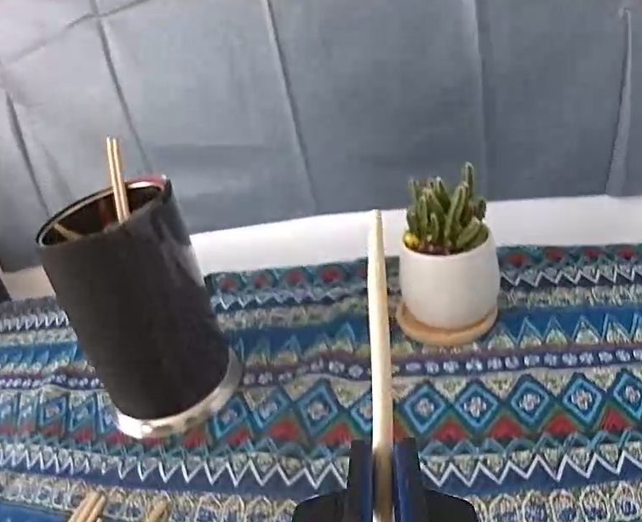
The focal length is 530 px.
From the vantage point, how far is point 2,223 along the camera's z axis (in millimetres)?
743

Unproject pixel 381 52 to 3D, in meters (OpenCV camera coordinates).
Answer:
(0.057, -0.217, 0.511)

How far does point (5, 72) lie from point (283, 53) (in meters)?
0.408

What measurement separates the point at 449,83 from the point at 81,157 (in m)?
0.474

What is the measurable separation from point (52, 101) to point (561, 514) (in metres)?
0.712

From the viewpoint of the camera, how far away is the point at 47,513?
31.6 centimetres

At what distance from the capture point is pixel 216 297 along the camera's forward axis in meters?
0.531

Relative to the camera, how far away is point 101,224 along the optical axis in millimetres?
388

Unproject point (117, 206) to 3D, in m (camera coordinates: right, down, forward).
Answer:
(-0.158, -0.045, 0.385)

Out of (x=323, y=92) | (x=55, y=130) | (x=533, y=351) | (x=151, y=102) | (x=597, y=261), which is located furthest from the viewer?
(x=55, y=130)

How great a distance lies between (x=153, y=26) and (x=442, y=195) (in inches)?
15.61

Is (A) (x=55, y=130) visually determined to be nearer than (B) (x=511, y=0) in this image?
No

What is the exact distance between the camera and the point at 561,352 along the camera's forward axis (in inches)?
13.95

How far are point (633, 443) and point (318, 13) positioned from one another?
0.480 metres

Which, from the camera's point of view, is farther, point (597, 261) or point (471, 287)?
point (597, 261)

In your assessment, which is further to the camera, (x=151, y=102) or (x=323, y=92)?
(x=151, y=102)

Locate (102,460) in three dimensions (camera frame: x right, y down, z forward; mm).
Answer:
(-171, 146, 356)

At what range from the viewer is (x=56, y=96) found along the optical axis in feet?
1.996

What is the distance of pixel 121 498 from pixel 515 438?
269 millimetres

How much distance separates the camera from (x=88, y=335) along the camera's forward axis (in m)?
0.340

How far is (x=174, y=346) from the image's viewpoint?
355 mm

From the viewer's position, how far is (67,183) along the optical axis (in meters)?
0.674

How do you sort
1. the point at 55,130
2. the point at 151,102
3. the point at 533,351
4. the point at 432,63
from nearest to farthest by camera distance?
the point at 533,351 < the point at 432,63 < the point at 151,102 < the point at 55,130
